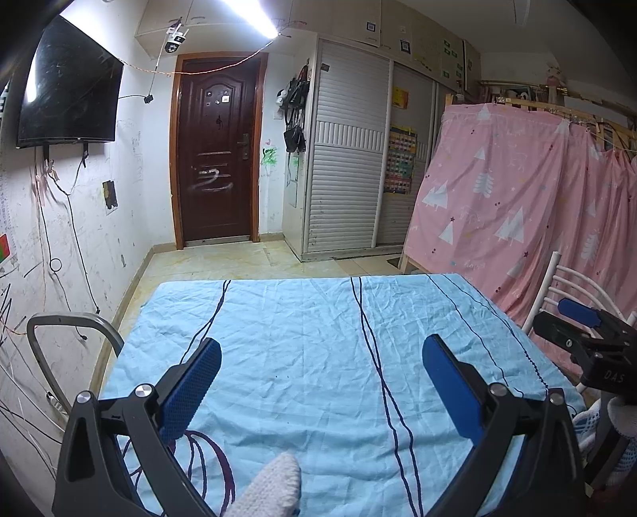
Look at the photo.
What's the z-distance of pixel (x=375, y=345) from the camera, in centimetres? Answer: 28.3 cm
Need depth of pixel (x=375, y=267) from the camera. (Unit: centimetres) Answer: 227.2 cm
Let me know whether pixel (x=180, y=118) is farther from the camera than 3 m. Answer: No
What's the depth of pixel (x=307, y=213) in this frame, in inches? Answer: 80.3 in
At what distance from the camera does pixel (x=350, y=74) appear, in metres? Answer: 1.569 m
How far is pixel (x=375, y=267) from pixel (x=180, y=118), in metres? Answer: 2.436 m
